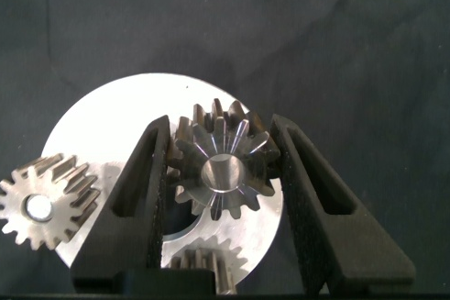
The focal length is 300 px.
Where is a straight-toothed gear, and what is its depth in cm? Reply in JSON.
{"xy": [48, 196], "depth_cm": 13.4}
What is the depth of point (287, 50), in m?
0.157
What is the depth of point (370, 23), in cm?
15.4
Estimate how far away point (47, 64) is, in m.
0.160
